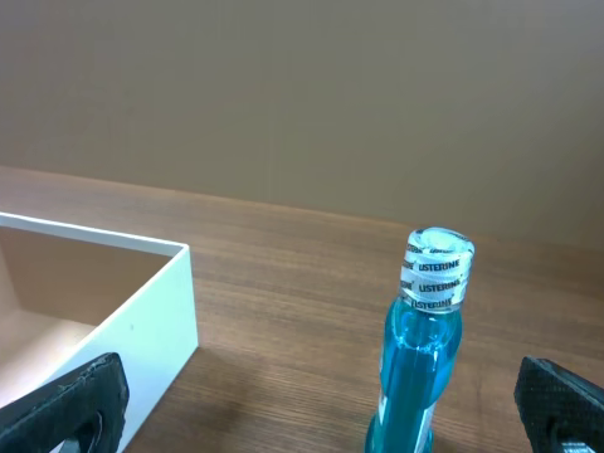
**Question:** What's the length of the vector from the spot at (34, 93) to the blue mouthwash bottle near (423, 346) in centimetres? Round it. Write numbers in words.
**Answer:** seventy-four centimetres

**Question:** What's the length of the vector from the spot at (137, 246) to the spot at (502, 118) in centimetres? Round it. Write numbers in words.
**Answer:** forty-six centimetres

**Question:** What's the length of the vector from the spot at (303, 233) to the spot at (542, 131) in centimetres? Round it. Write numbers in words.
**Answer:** thirty-five centimetres

